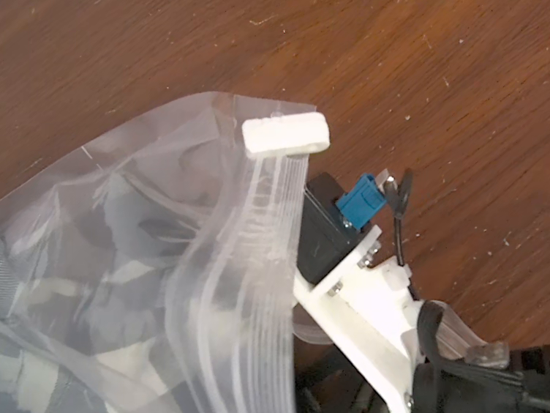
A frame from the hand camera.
What depth would a depth sensor at the camera report for the point at (202, 382)? No need to be exact.

11 cm

Can you tell if the point at (385, 167) is more than 10 cm away from the camera?

yes

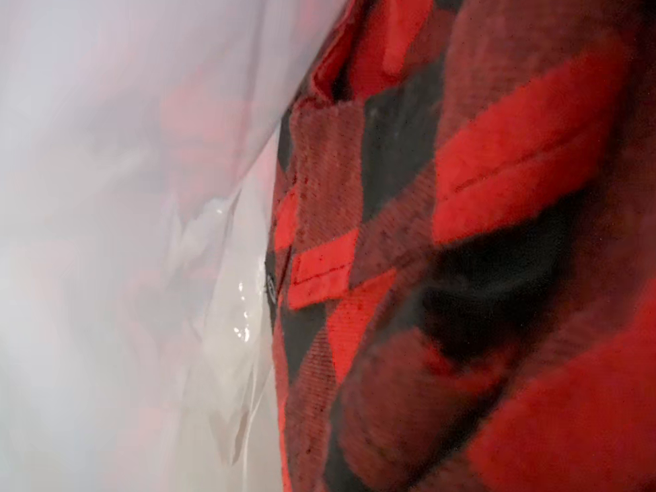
What depth would a depth sensor at the camera report for the point at (89, 266)? No need to be exact.

51 cm

Can you tell if the point at (103, 330) is more than 30 cm away from the camera?

yes

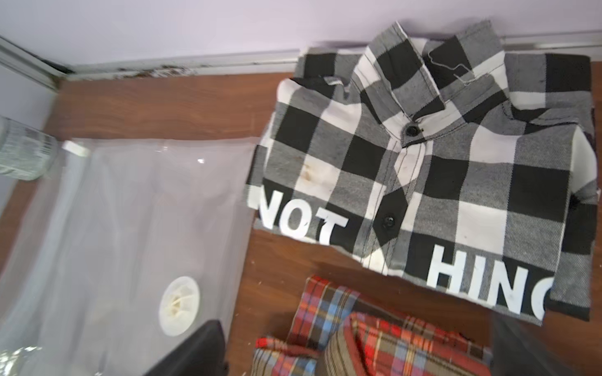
What depth would a depth sensor at the camera report for the black-and-white check shirt @ (432, 185)? No need to be exact.

25 cm

Can you tell if the point at (563, 142) is more than 50 cm away from the camera?

no

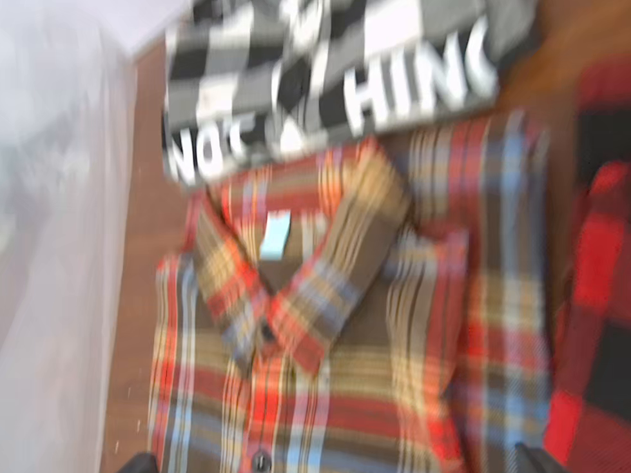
What depth would a depth sensor at the camera report for the plaid shirt @ (328, 364)? No need to be exact.

27 cm

Can you tell if the point at (41, 15) is more than 30 cm away from the camera?

yes

